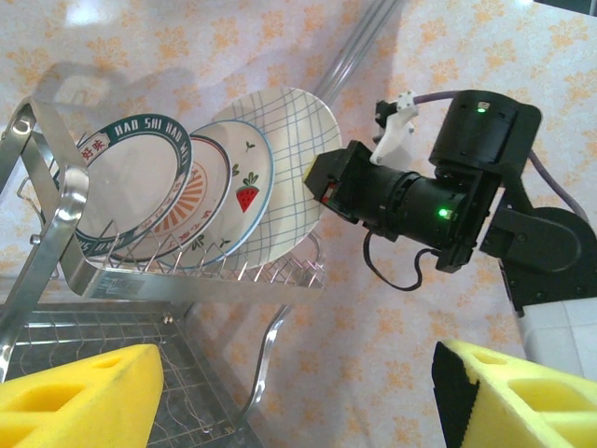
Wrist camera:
| the surface at column 346, row 233 depth value (meters) | 0.753 |
| the surface at column 432, row 273 range from camera (meters) | 0.650 |
| the surface at column 313, row 140 range from camera (meters) | 0.453 |
| camera-to-surface at column 152, row 105 distance (meters) | 0.594 |
| the surface at column 432, row 273 ↔ the surface at column 152, row 105 distance (meters) | 0.556 |
| distance between the surface at column 337, row 307 and the surface at column 313, row 140 (meters) | 0.400 |
